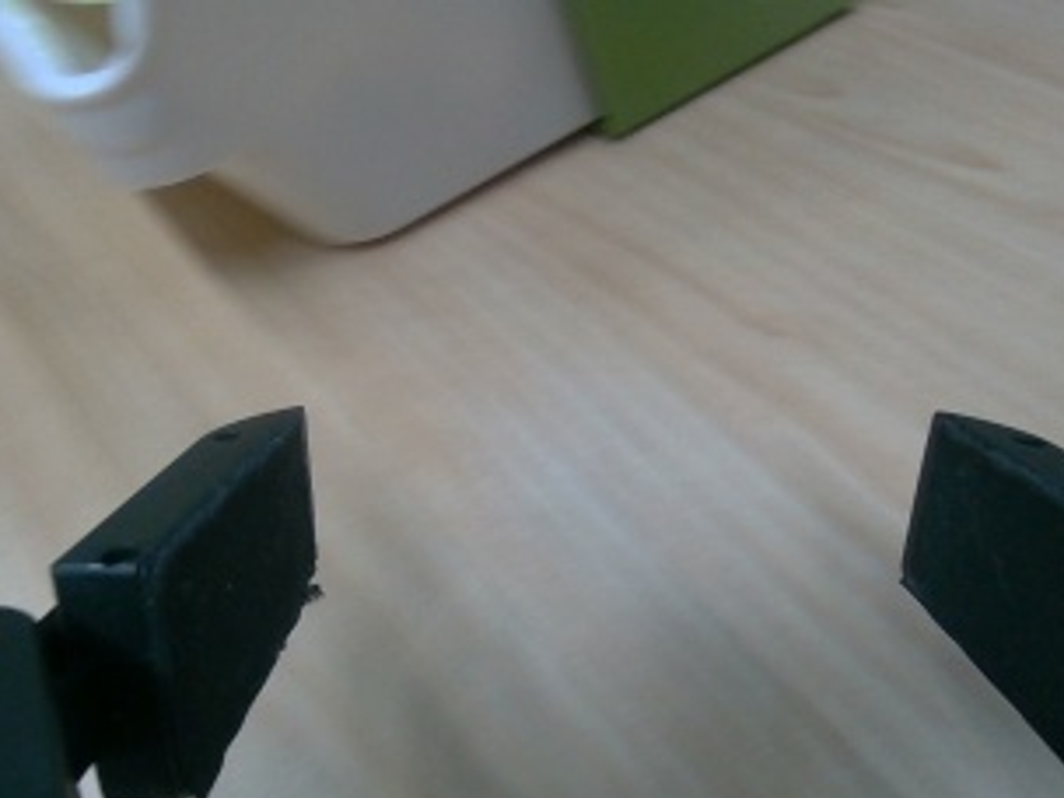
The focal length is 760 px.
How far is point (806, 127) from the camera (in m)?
0.214
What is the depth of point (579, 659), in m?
0.123
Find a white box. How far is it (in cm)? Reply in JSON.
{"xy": [372, 120], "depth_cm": 16.2}
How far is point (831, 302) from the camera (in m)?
0.171
